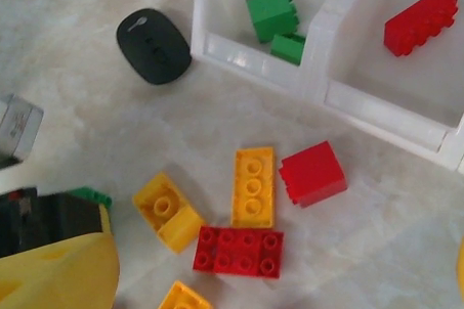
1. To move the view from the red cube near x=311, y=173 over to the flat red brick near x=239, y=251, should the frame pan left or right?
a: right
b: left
b
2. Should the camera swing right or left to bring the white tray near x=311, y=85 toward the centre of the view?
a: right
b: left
a
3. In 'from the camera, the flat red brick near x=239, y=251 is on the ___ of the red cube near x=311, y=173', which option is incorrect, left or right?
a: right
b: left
a
